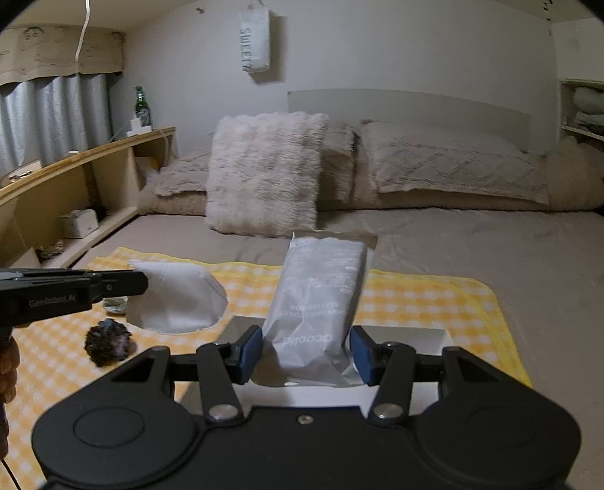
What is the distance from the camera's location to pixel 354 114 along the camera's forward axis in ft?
3.450

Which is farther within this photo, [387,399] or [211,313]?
[211,313]

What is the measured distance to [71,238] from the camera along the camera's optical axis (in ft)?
2.426

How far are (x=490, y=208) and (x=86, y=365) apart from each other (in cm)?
115.7

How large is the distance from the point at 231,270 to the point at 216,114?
879 mm

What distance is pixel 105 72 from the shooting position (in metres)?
0.846

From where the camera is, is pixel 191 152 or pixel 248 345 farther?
pixel 191 152

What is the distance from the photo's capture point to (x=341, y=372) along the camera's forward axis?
12.8 centimetres

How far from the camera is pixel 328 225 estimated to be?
797mm

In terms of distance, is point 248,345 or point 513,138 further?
point 513,138

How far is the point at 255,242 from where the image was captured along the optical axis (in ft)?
2.418

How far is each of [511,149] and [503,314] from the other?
31.70 inches

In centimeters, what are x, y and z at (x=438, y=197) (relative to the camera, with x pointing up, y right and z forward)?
(20.8, 41.9, 81.8)

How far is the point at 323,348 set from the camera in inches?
5.10

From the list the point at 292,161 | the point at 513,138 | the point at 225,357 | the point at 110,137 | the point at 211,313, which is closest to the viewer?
the point at 225,357

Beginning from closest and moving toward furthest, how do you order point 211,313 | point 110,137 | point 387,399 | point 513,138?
point 387,399, point 211,313, point 513,138, point 110,137

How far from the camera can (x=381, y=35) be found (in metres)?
0.853

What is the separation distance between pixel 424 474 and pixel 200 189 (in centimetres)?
96.0

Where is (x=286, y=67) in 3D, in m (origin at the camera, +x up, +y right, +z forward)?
(0.816, -0.091, 0.972)

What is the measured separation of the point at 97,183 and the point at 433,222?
51.30 inches

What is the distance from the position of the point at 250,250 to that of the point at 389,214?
44.3 centimetres

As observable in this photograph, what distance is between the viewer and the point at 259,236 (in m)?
0.761

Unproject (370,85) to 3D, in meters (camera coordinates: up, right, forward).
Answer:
(0.733, 0.259, 0.981)
